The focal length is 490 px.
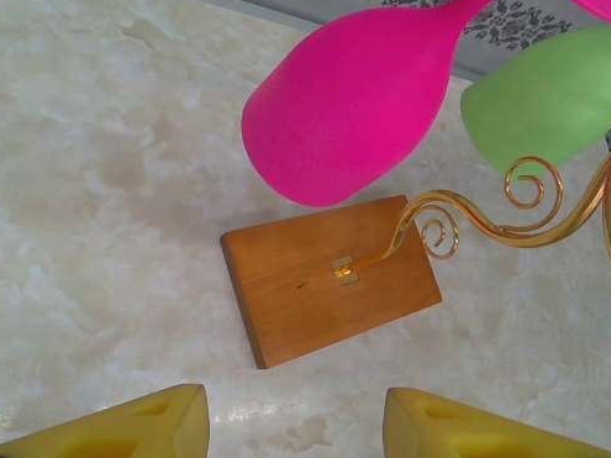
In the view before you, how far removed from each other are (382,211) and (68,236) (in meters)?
0.295

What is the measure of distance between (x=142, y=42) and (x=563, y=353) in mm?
597

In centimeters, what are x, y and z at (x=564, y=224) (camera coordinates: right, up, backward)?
(14.0, 0.3, -26.4)

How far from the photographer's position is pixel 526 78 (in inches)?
12.54

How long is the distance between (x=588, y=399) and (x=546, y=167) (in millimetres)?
463

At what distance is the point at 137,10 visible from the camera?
458 mm

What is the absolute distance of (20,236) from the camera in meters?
0.356

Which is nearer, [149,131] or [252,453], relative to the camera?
[252,453]

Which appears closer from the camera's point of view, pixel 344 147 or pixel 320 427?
pixel 344 147

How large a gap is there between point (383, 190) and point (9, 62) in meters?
0.374

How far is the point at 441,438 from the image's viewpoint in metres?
0.070

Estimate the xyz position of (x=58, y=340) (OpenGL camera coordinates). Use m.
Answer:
(-0.181, -0.082, -0.349)

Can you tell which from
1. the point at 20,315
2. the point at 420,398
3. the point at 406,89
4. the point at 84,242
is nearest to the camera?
the point at 420,398

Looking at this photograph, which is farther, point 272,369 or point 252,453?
point 272,369

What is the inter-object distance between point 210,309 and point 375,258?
14.7cm

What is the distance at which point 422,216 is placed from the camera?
0.559 m

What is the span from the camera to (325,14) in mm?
586

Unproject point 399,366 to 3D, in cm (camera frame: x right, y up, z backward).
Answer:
(9.3, -13.7, -48.5)

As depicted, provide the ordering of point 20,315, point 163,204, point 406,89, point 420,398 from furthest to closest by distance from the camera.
point 163,204, point 20,315, point 406,89, point 420,398

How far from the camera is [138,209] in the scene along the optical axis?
1.329 ft

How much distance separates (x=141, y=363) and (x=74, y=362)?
4.8 cm

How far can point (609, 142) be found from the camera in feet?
2.696

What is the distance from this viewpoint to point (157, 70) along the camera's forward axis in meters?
0.450
